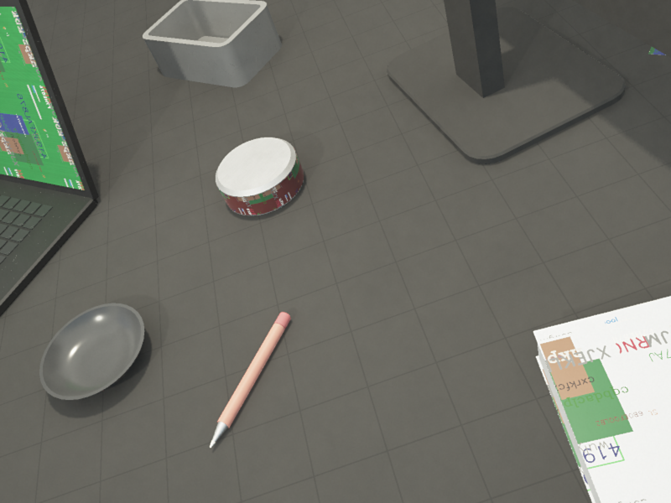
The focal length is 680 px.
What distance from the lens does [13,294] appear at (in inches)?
26.92

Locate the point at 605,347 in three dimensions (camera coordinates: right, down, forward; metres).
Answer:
(0.176, 0.062, 0.441)

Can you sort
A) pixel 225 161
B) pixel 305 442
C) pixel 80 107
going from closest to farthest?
pixel 305 442, pixel 225 161, pixel 80 107

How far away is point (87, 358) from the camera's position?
60.2cm

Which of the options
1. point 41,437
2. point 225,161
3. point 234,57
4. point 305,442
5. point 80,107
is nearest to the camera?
point 305,442

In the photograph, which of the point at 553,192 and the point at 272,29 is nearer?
the point at 553,192

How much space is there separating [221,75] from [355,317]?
1.385ft

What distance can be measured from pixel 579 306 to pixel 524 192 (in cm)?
13.1

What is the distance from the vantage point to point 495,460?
446 millimetres

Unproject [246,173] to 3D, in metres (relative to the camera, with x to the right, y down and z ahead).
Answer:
(-0.087, -0.076, 0.664)

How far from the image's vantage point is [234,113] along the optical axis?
805 millimetres

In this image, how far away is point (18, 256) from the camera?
2.346 feet

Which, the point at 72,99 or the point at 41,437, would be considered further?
the point at 72,99

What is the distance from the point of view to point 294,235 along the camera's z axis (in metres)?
0.639

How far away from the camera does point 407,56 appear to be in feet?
2.515

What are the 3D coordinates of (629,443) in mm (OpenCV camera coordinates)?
(172, 113, 397)

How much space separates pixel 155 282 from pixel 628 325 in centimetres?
41.8

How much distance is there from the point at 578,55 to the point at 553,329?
0.350 metres

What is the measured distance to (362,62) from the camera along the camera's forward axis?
0.802 metres

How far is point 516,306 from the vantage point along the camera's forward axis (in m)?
0.520

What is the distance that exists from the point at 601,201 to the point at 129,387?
42.6 cm

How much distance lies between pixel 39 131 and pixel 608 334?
23.70 inches
